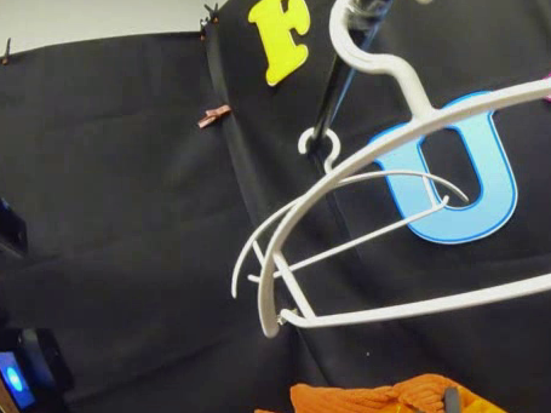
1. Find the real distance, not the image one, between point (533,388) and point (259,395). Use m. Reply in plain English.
The 3D distance between point (533,388) and point (259,395) comes to 0.820 metres.
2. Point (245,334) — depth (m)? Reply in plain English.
The z-distance from the camera to point (245,334) is 1.158 metres.
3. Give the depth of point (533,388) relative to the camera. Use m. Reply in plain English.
As far as I can tell, point (533,388) is 0.697 metres from the camera.
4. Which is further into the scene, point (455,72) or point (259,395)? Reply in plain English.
Out of point (455,72) and point (259,395), the one further from the camera is point (259,395).
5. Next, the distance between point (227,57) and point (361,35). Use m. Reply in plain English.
The real-world distance between point (227,57) and point (361,35) is approximately 1.117 metres.
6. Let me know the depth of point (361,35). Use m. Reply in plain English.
From the lens, point (361,35) is about 0.190 metres away.
